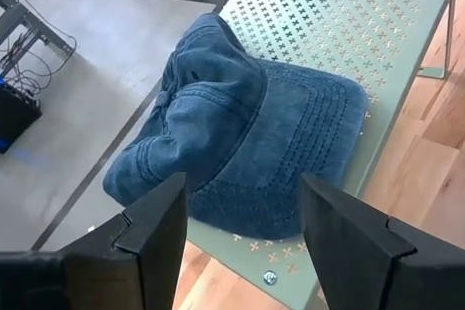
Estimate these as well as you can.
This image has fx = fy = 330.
* **the blue hat at (256, 140) lateral offset from jaws:** 2.1 centimetres right
